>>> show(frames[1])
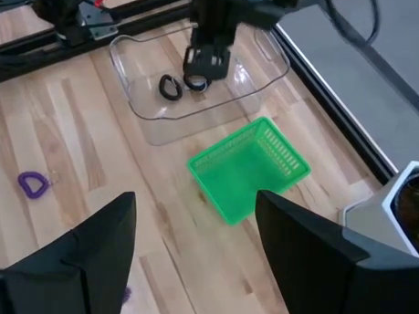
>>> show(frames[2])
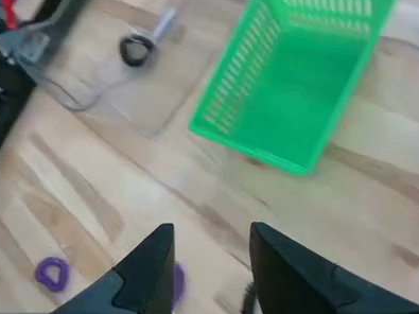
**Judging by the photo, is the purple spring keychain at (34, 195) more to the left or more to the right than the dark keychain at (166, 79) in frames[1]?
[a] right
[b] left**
[b] left

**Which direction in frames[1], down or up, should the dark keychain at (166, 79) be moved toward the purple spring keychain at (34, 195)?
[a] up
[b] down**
[b] down

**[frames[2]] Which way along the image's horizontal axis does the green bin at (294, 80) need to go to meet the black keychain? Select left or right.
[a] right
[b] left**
[b] left

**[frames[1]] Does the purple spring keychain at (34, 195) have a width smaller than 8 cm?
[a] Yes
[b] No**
[a] Yes

